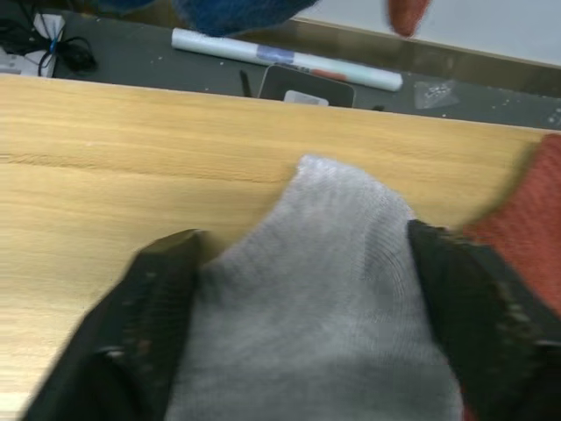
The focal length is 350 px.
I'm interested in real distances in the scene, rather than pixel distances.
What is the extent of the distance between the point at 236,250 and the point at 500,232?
0.279ft

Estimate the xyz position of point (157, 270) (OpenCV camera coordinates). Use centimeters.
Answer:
(-2.6, 1.2, 7.2)

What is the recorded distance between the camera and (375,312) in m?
0.093

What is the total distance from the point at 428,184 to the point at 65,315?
123 millimetres

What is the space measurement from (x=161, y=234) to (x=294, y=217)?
4.2 cm

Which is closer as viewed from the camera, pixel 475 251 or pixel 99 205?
pixel 475 251

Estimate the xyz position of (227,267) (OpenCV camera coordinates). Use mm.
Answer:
(-14, 15, 93)

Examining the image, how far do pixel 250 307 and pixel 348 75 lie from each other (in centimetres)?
87.8

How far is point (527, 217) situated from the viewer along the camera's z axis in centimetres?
11.3

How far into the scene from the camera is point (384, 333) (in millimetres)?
91

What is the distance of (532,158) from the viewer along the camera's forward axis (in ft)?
0.426

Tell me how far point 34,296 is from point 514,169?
167 millimetres

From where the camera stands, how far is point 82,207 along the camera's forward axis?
0.362 feet

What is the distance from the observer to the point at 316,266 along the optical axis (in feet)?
0.314

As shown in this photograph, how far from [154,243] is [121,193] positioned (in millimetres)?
38

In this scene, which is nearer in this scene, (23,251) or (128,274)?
(128,274)

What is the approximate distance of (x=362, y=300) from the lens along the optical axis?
0.310 ft

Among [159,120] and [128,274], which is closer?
[128,274]

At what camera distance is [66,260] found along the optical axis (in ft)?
0.340

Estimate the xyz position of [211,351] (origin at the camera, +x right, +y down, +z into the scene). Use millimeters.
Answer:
(-17, 34, 85)

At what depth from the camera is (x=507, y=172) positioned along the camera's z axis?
128mm
